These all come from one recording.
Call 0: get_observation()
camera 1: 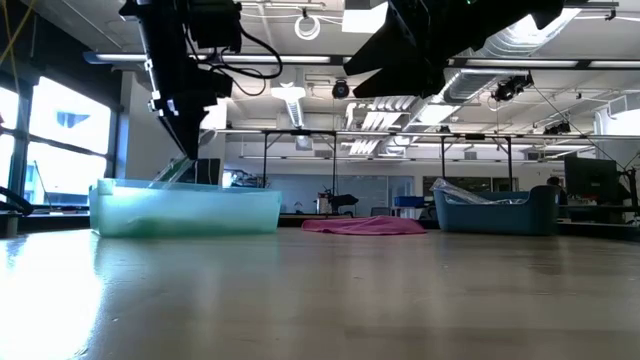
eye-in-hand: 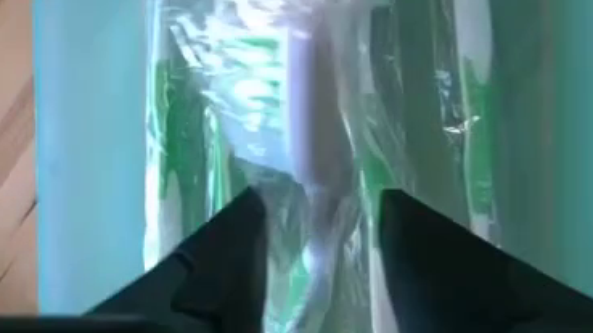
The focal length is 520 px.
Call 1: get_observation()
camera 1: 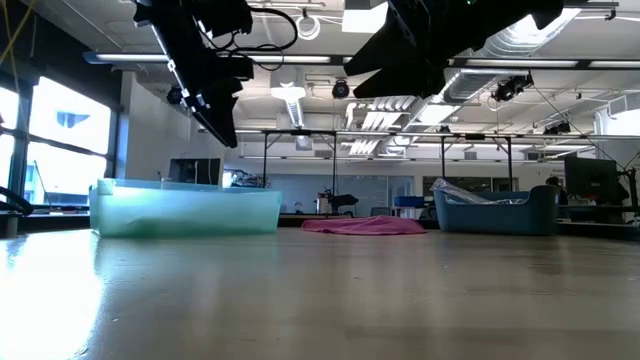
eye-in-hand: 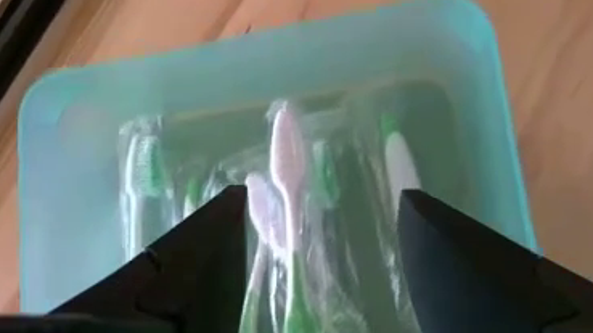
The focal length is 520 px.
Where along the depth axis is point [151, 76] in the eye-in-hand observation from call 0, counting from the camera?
I'd say 8.6 inches.
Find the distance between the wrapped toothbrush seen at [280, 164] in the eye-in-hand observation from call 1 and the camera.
Looks like 8.1 inches.
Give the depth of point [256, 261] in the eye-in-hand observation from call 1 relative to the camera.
Maybe 8.4 inches.
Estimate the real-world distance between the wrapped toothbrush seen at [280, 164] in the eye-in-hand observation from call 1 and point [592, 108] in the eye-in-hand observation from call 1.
Best guess: 5.5 inches.
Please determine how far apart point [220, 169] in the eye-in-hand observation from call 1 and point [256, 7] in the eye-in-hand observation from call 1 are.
3.4 inches or so.
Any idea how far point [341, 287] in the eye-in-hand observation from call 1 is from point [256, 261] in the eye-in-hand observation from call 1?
My estimate is 1.7 inches.
